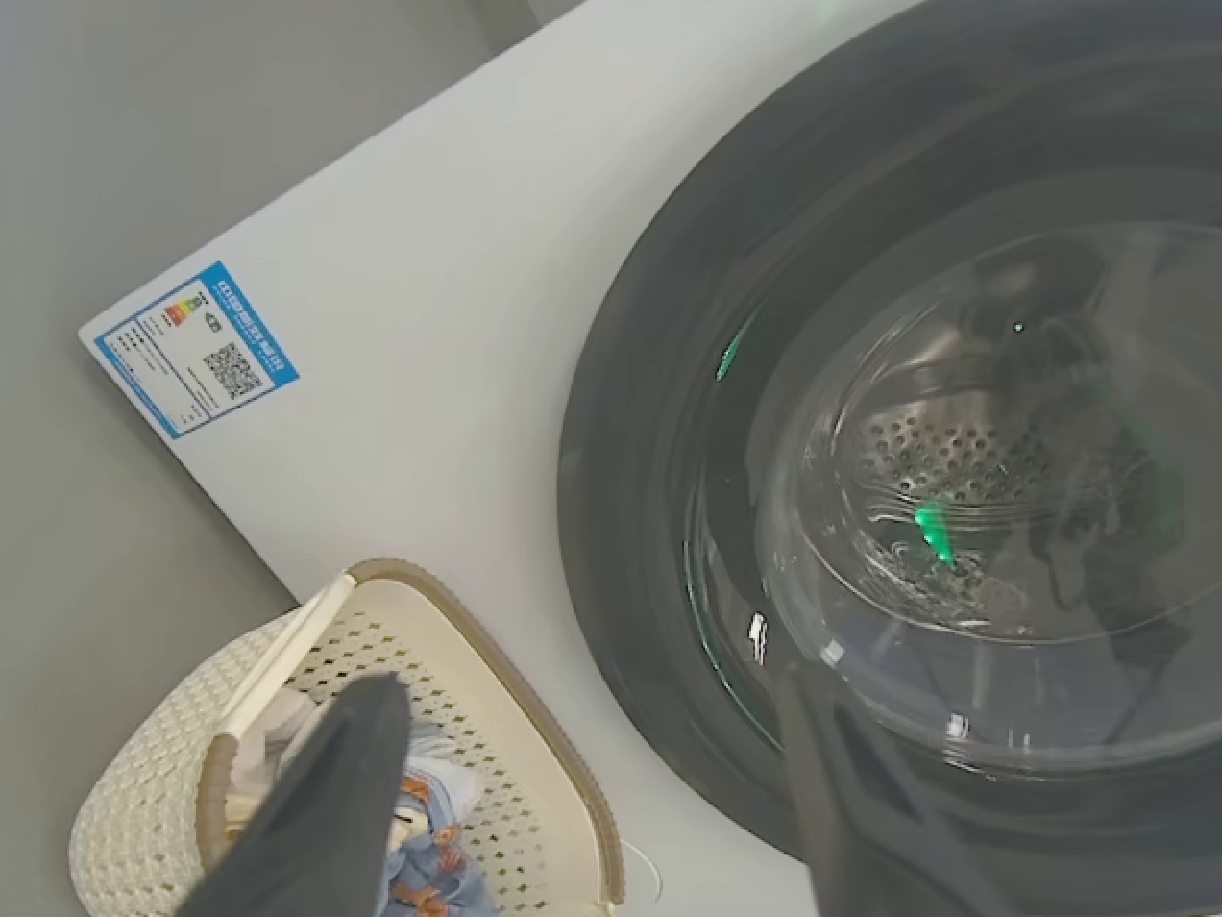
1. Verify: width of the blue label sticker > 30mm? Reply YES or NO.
YES
